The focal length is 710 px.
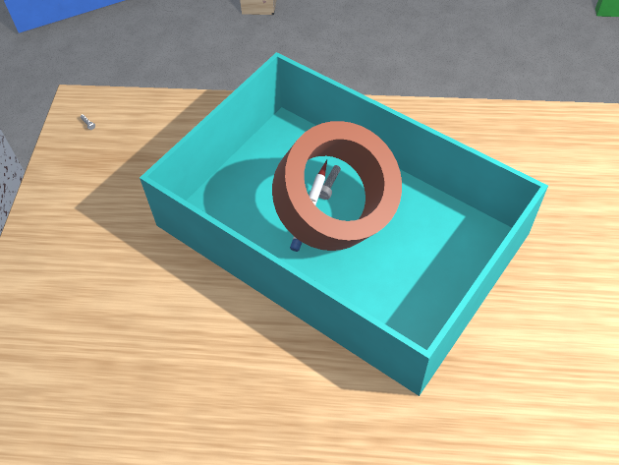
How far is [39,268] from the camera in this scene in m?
0.67

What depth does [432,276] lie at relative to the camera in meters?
0.65

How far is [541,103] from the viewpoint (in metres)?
0.77

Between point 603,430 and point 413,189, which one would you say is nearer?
point 603,430

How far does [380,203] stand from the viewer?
2.087 ft

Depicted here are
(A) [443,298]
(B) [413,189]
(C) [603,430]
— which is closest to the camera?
(C) [603,430]

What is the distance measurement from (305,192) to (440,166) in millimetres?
147

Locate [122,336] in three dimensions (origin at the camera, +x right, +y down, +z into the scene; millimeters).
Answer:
(-166, 92, 629)

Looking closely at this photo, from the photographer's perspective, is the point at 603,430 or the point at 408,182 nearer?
the point at 603,430

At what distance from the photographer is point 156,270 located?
666 mm

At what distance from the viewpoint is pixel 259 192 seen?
28.04 inches

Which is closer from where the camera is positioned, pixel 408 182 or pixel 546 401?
pixel 546 401

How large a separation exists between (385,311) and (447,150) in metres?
0.16

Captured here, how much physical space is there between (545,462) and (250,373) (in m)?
0.25

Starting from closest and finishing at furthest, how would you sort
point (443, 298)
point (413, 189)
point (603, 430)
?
1. point (603, 430)
2. point (443, 298)
3. point (413, 189)

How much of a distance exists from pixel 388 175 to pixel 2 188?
54.2 cm

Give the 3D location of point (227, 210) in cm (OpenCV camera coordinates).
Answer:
(-8.1, -2.1, 70.0)

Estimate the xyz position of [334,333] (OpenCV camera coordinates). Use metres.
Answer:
(0.022, 0.087, 0.608)

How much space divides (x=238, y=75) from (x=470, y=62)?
0.67 meters

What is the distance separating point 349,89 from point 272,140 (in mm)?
107

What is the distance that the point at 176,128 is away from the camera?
2.522 ft

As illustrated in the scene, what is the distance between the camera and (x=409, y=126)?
26.29 inches

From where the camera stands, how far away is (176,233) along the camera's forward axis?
67.7 centimetres
